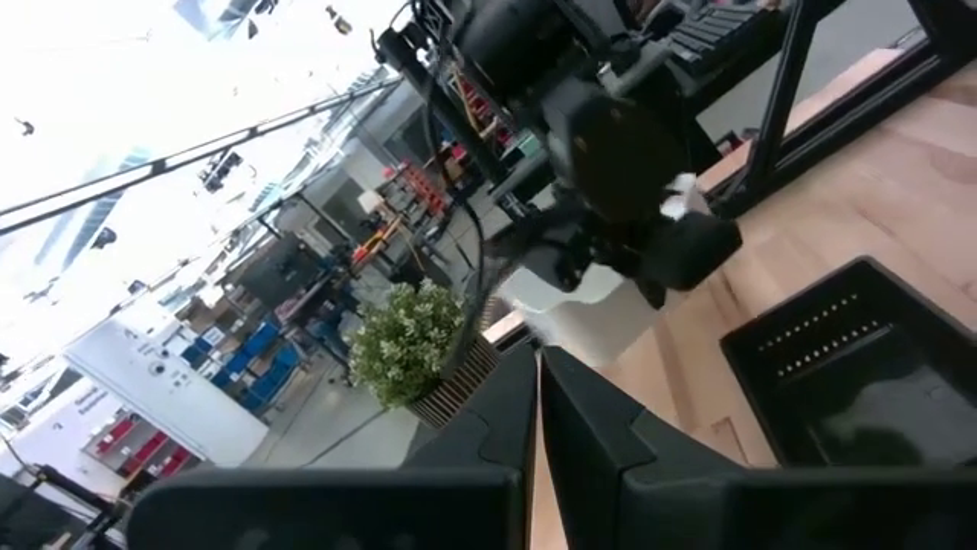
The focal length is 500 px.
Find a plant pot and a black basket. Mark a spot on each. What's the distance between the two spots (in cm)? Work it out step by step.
Plant pot: pixel (438, 405), depth ≈ 59.7 cm
Black basket: pixel (852, 361), depth ≈ 35.7 cm
Offset across the image ≈ 34.1 cm
Depth offset = 59.7 − 35.7 = 24.0 cm
Straight-line distance = √(offset across the image² + depth offset²) = √(34.1² + 24.0²) = 41.7 cm
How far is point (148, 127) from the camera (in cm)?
364.5
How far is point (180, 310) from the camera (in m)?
5.20
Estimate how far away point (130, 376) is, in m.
4.81
